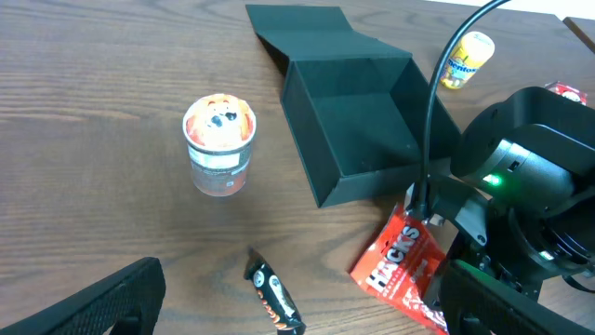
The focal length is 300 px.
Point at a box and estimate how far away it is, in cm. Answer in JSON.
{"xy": [354, 97], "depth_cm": 49.5}
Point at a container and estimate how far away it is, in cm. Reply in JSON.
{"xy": [219, 119], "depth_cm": 30.1}
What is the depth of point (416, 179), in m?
0.393
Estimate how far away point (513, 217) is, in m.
0.230
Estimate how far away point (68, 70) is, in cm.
40.1
